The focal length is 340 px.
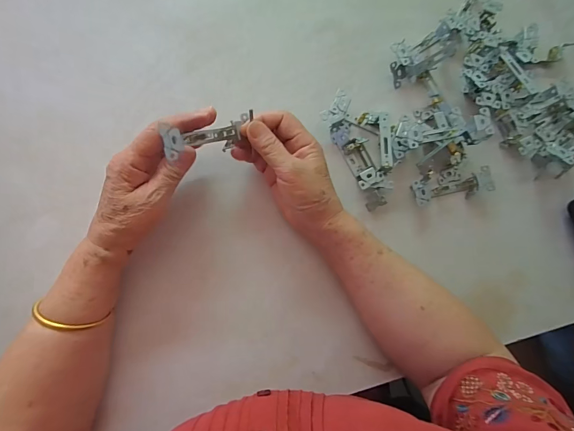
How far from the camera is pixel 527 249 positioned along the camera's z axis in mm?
443

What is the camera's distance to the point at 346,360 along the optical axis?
0.392m

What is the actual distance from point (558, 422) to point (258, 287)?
0.282 m

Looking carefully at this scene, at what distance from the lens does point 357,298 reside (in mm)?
375

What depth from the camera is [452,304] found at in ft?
1.126

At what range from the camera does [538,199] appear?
0.445 metres

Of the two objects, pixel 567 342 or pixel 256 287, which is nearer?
pixel 256 287

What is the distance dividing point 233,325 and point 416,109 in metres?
0.359

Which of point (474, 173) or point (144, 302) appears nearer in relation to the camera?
point (144, 302)

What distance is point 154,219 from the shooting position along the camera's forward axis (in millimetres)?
317

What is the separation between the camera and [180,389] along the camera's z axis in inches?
14.31

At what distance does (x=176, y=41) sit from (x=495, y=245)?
19.34 inches

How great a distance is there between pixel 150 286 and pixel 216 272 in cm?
7.1

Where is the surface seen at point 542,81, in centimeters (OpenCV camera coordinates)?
(35.8, -18.8, 46.7)

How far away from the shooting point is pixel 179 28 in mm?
422

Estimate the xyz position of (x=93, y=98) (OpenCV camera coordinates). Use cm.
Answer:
(-23.0, -13.8, 40.1)

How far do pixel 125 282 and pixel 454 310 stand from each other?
1.135ft

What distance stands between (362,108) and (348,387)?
346 millimetres

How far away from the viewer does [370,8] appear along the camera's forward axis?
0.449 meters

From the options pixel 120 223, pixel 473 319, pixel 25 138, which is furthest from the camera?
pixel 25 138

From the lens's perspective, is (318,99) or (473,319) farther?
(318,99)

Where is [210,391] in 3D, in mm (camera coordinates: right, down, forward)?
(-83, 192, 366)

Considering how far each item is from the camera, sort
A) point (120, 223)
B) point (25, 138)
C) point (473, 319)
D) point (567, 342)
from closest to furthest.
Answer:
point (120, 223), point (473, 319), point (25, 138), point (567, 342)
